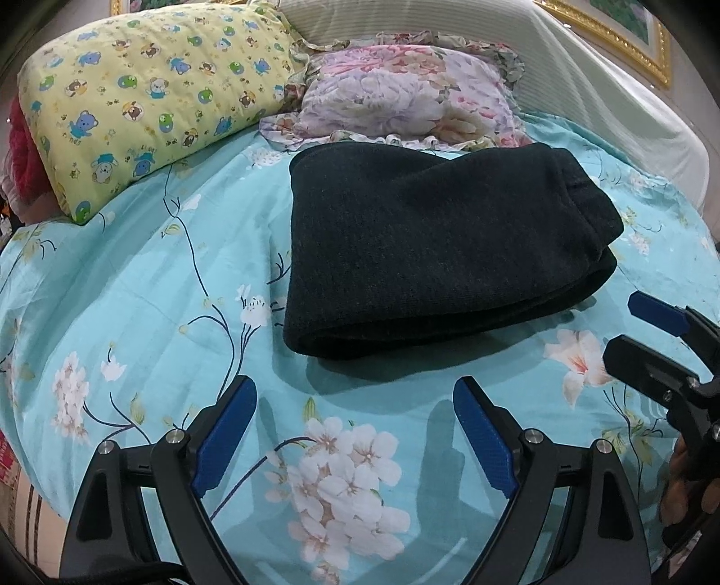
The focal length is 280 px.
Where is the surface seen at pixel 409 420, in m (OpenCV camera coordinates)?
(0.026, 0.057, 0.122)

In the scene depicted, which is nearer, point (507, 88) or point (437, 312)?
point (437, 312)

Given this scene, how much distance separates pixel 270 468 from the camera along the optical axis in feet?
0.342

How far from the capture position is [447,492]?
0.315ft

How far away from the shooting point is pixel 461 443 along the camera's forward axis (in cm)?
11.2

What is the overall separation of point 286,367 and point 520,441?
11.4cm

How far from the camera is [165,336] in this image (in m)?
0.153

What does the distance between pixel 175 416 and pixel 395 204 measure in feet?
0.553

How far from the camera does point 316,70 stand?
374 millimetres

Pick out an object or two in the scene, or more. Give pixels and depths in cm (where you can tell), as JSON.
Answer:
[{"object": "yellow cartoon-print pillow", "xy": [149, 99]}, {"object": "turquoise flowered sheet", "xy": [134, 288], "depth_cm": 17.8}, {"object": "pink floral ruffled pillow", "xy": [405, 99], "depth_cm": 34.3}]

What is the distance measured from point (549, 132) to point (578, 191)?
0.427 metres

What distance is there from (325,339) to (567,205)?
18.6 cm

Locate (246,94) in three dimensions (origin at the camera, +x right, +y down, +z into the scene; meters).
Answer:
(-0.164, -0.315, 0.313)

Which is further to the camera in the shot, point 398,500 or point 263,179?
point 263,179

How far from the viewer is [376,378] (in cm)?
13.7

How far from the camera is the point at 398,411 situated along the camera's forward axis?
0.125 meters

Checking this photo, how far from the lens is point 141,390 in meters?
0.126

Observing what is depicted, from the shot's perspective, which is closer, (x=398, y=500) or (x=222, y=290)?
(x=398, y=500)
